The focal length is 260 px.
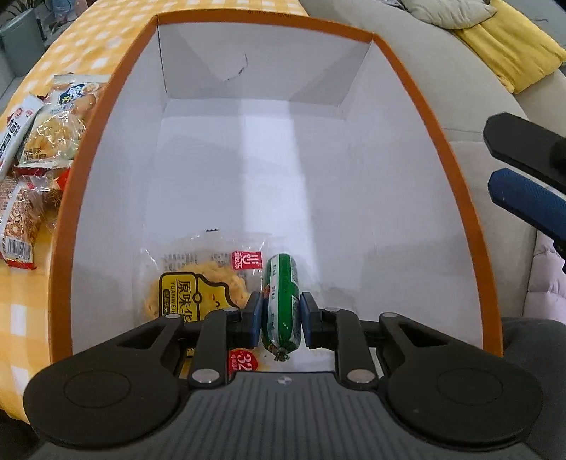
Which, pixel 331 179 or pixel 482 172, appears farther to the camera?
pixel 482 172

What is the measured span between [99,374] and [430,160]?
0.20 metres

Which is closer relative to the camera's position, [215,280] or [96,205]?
[96,205]

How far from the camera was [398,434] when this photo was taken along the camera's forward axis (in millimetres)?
39

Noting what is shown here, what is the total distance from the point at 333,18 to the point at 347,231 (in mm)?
775

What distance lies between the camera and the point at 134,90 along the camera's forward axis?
149 millimetres

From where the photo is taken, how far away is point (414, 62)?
0.44m

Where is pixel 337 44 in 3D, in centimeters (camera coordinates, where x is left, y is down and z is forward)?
(-5.2, -18.6, 20.3)

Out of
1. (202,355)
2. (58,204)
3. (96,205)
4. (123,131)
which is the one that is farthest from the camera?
(58,204)

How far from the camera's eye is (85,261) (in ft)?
0.32

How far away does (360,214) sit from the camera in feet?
0.77

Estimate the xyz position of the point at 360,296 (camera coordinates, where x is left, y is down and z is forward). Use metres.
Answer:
(-0.064, 0.050, 0.209)

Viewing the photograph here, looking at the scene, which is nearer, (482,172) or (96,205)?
(96,205)

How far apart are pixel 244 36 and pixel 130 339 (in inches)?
9.67

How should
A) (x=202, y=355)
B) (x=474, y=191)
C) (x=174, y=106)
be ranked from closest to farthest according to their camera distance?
(x=202, y=355), (x=174, y=106), (x=474, y=191)

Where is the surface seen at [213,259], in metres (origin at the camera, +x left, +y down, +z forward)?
(0.050, 0.017, 0.184)

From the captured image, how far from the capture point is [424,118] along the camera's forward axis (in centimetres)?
15.6

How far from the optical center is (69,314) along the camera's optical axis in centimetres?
7.9

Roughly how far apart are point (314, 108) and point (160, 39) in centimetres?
18.3

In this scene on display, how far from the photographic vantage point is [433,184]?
15.7 cm

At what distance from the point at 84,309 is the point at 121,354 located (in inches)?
2.17

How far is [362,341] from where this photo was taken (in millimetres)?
76

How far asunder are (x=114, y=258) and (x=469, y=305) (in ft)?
0.71
